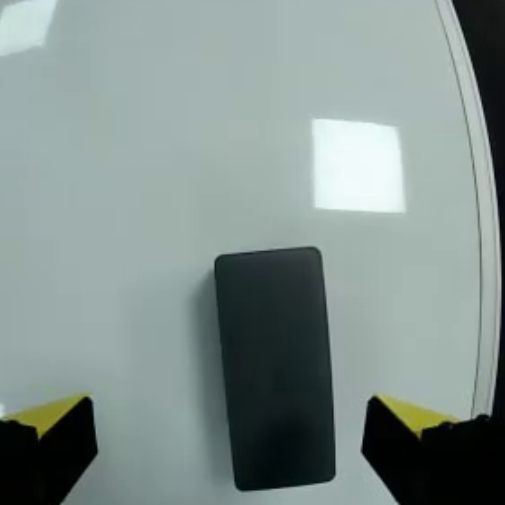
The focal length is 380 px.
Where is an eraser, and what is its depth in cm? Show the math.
Pixel: (275, 363)
Edge pixels: (223, 374), (331, 364)
Size in pixels = sqrt((331 - 223)^2 + (374 - 364)^2) = 108 px
True size: about 4.5 cm
Distance = focal length * true size / size in pixels = 380 * 4.5 / 108 = 15.8 cm
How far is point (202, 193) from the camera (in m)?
0.20
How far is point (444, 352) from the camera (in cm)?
19.1
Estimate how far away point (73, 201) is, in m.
0.20
